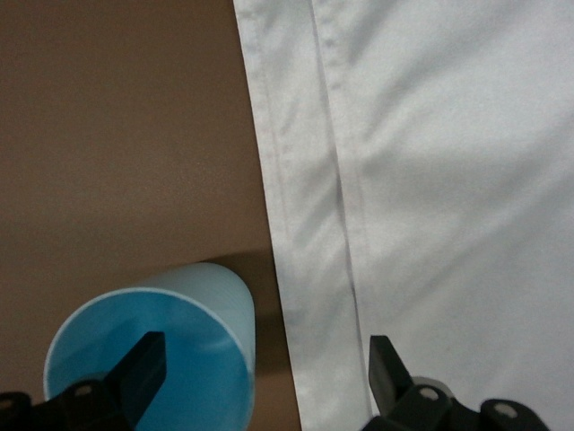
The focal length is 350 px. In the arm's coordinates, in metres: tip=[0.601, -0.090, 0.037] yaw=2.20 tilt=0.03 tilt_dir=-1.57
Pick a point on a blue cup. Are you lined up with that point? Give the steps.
Blue cup: at (198, 303)
Where the gripper would land: (267, 351)
Offset right in the image ≈ -0.022 m
Offset up in the image ≈ 0.034 m
Image right, in the arm's axes = (cos(yaw), sin(yaw)) = (cos(2.20), sin(2.20)) = (-0.589, 0.808)
Image up, in the arm's axes = (-sin(yaw), cos(yaw)) = (-0.808, -0.589)
Move = offset right * image right + offset up * image up = -0.022 * (-0.589, 0.808) + 0.034 * (-0.808, -0.589) = (-0.015, -0.038) m
Target = tip + move = (0.601, -0.090) + (-0.015, -0.038) = (0.586, -0.128) m
Length of the move = sqrt((-0.015)^2 + (-0.038)^2) = 0.041 m
Lined up (within 0.02 m)? 0.041 >= 0.02, so no
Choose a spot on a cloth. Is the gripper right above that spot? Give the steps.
Cloth: at (415, 120)
Where the gripper would land: (267, 351)
Offset right in the image ≈ 0.082 m
Offset up in the image ≈ 0.112 m
Image right, in the arm's axes = (cos(yaw), sin(yaw)) = (cos(2.20), sin(2.20)) = (-0.589, 0.808)
Image up, in the arm's axes = (-sin(yaw), cos(yaw)) = (-0.808, -0.589)
Move = offset right * image right + offset up * image up = 0.082 * (-0.589, 0.808) + 0.112 * (-0.808, -0.589) = (-0.139, 0.000) m
Target = tip + move = (0.601, -0.090) + (-0.139, 0.000) = (0.462, -0.090) m
Length of the move = sqrt((-0.139)^2 + 0.000^2) = 0.139 m
Lined up (within 0.02 m)? 0.139 >= 0.02, so no
